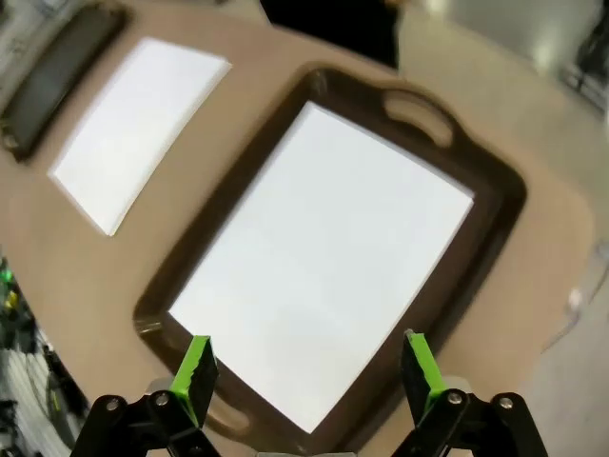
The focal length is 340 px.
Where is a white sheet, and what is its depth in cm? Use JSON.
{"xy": [343, 226], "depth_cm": 35.3}
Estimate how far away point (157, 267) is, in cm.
39.6
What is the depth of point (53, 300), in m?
0.429
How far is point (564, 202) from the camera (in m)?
0.312
